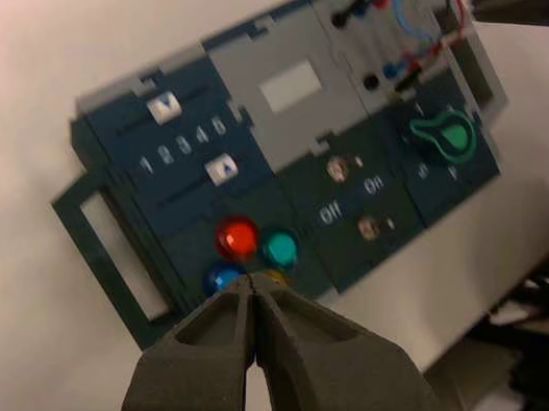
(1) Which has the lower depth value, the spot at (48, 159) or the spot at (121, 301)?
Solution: the spot at (121, 301)
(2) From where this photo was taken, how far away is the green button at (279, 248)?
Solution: Somewhere near 12.9 inches.
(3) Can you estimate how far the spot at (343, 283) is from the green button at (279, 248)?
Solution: They're about 2.6 inches apart.
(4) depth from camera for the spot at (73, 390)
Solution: It's 13.7 inches away.
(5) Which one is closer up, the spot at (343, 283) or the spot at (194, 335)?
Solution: The spot at (194, 335), it seems.
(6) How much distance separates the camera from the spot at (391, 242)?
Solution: Maybe 15.0 inches.
